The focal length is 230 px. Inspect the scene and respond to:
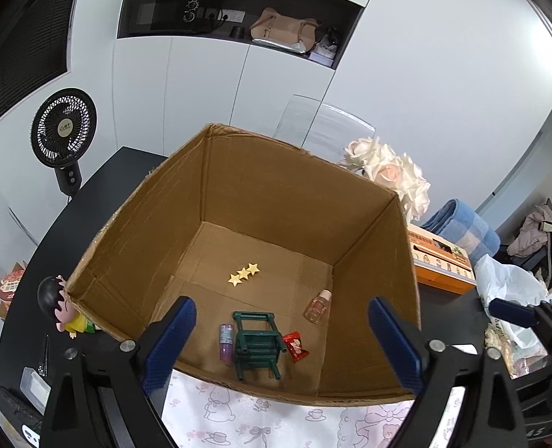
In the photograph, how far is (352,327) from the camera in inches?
10.79

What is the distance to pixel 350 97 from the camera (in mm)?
932

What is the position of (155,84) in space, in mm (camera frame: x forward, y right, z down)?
(931, -649, -759)

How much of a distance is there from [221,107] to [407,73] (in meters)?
0.940

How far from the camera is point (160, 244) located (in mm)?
272

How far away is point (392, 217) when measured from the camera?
27.7cm

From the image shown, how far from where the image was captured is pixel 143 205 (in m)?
0.195

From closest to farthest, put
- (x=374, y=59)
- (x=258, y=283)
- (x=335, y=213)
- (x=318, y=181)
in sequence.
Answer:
1. (x=318, y=181)
2. (x=335, y=213)
3. (x=258, y=283)
4. (x=374, y=59)

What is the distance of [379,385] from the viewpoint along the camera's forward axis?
165 millimetres

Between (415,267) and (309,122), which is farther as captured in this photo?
(309,122)

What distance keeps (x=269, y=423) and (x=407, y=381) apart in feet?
0.951

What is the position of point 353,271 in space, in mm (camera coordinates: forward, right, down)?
(338, 122, 74)

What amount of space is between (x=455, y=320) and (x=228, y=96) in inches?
50.63

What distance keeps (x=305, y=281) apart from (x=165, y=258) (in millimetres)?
237

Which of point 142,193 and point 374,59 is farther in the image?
point 374,59

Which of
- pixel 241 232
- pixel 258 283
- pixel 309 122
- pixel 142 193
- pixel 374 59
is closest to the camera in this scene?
pixel 142 193

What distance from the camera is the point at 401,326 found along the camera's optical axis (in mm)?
79

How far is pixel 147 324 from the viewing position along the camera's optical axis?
0.880ft

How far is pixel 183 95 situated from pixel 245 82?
0.341m

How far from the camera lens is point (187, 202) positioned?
1.037ft

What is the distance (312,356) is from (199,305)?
0.191 metres

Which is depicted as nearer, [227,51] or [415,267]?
[415,267]

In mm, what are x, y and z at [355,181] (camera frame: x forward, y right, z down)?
(288, 105, -57)
